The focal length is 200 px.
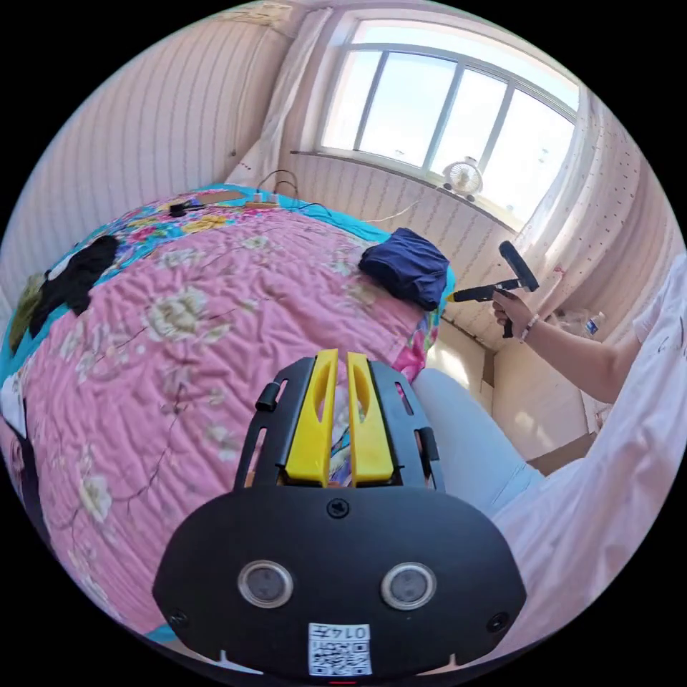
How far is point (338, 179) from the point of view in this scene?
1355mm

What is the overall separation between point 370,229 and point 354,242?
256mm

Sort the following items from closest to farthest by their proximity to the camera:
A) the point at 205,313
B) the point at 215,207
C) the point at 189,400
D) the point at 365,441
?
the point at 365,441
the point at 189,400
the point at 205,313
the point at 215,207

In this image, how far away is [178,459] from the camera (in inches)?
8.17

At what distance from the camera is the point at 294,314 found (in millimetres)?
430

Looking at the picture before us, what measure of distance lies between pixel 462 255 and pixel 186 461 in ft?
5.786

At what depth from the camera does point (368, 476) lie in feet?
0.197

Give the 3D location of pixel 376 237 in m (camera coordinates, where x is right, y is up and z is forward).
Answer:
(0.147, 0.541, 0.872)

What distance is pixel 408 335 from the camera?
499 millimetres

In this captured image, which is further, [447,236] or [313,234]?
[447,236]

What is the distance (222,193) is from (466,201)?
67.68 inches

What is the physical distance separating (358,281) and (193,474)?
59.3 centimetres

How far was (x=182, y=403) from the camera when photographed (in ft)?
0.860

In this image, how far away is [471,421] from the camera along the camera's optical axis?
32.5cm

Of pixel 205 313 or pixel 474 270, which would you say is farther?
pixel 474 270

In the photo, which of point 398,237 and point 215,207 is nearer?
point 398,237

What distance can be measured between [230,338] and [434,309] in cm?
54.2

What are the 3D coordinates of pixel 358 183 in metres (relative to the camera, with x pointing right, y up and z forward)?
(0.104, 1.353, 1.308)

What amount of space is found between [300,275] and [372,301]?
0.212 m

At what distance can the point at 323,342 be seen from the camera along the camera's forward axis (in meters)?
0.401

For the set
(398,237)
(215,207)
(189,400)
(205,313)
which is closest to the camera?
(189,400)

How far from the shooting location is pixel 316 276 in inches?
21.29

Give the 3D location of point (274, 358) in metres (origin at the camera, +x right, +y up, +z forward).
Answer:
(-0.129, -0.014, 0.353)
